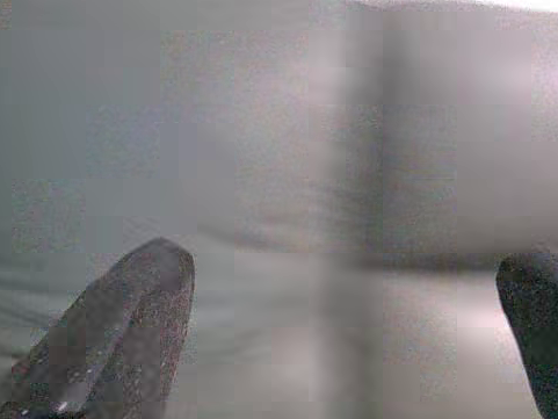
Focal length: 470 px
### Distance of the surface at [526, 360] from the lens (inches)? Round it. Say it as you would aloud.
three inches

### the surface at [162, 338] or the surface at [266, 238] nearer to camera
the surface at [162, 338]

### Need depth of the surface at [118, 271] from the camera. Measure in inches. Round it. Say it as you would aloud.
three inches

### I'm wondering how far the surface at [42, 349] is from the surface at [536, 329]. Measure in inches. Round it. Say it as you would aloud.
three inches

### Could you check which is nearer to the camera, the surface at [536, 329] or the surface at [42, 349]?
the surface at [42, 349]

